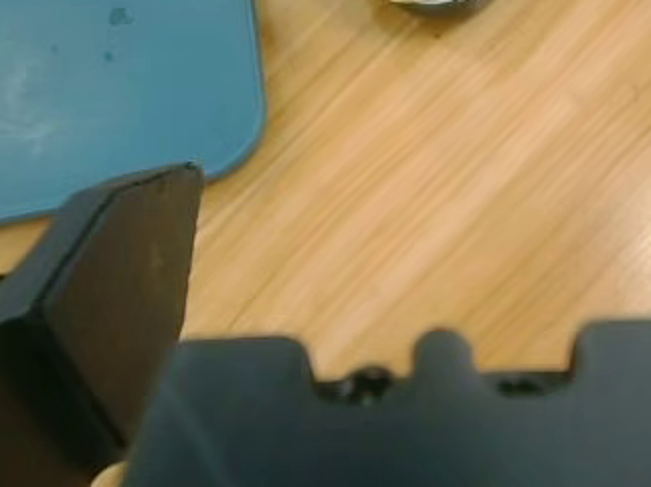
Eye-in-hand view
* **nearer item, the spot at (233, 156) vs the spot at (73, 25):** spot at (233, 156)
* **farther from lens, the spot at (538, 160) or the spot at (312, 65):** spot at (312, 65)
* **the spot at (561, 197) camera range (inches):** 10
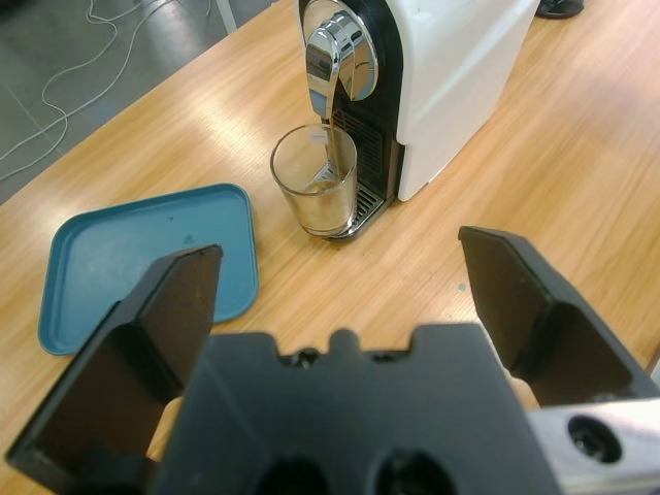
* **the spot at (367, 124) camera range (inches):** 10
